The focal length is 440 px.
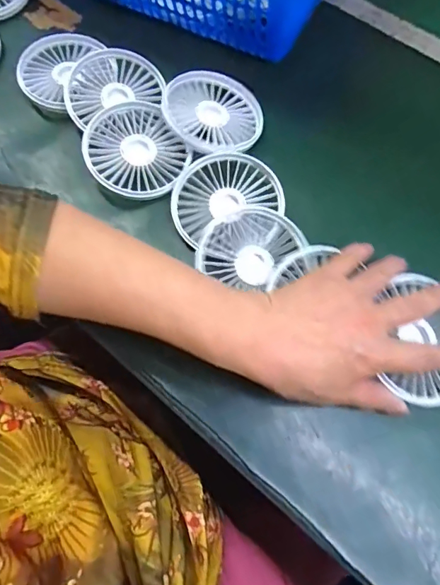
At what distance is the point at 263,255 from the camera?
333 mm

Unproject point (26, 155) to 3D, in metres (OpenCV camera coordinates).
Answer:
(-0.173, -0.124, 0.379)

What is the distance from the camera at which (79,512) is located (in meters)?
0.231

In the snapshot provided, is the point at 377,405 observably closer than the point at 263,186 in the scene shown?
Yes

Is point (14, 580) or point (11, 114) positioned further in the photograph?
point (11, 114)

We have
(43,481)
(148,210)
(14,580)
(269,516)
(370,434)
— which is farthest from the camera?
(269,516)

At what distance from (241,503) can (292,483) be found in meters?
0.288

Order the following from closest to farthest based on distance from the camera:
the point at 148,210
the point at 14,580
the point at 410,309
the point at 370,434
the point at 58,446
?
the point at 14,580 < the point at 58,446 < the point at 410,309 < the point at 370,434 < the point at 148,210

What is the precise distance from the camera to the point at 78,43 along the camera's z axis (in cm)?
40.9

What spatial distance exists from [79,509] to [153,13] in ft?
1.459

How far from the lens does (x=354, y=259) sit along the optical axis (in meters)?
0.307

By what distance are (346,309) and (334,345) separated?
2.5 centimetres

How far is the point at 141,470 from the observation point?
0.338 metres

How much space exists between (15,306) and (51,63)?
263mm

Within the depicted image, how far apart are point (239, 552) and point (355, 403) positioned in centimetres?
26.5

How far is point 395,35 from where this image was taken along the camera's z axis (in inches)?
17.07

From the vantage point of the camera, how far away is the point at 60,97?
0.387 metres

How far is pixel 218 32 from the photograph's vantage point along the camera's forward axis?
1.344 ft

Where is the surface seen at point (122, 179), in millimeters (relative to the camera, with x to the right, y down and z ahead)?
(-82, -95, 357)

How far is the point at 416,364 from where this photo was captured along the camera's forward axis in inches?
11.28

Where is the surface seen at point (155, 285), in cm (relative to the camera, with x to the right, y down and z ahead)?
(-3.9, -0.5, 26.3)

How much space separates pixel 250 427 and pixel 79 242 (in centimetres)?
18.7

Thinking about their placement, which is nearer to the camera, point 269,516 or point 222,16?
point 222,16
